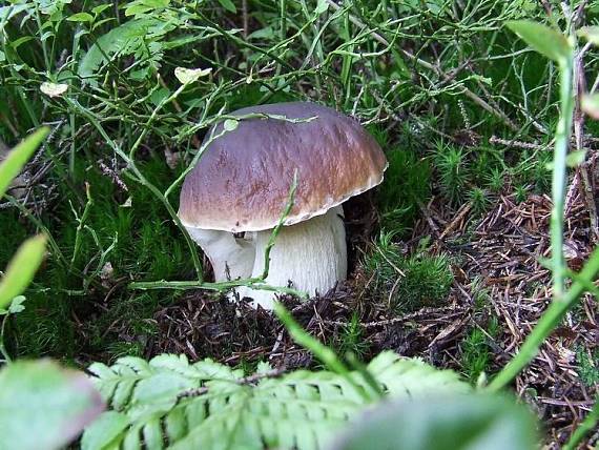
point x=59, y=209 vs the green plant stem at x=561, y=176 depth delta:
30.6 centimetres.
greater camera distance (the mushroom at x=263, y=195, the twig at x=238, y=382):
The mushroom.
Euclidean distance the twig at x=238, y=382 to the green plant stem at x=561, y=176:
15.0 centimetres.
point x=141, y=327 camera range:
55.5 centimetres.
